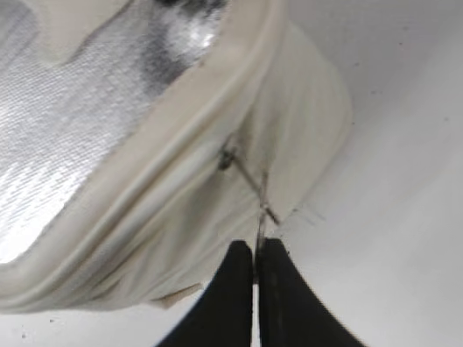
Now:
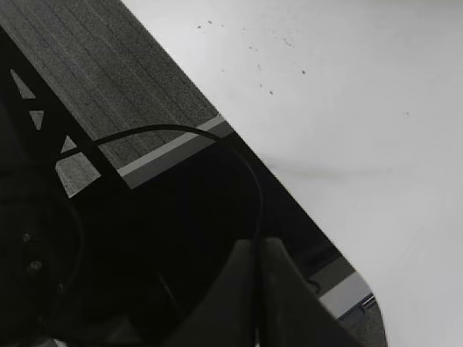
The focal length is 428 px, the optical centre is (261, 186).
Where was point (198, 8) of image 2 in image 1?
out of view
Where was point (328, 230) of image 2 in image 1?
out of view
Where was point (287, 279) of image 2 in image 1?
on the gripper
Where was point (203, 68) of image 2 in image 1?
out of view
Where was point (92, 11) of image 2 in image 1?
out of view
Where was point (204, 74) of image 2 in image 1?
out of view
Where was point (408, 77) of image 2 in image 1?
[138, 332]
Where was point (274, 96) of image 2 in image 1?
[30, 337]
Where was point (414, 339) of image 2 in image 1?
out of view
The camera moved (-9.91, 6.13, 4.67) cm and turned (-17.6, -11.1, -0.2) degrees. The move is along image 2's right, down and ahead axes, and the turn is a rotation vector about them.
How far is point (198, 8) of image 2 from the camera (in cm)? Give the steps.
Match in image 1: out of view, so can't triangulate
Depth ≈ 29.3 cm
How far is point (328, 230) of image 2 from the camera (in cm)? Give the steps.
Match in image 1: out of view, so can't triangulate
Depth ≈ 26.7 cm
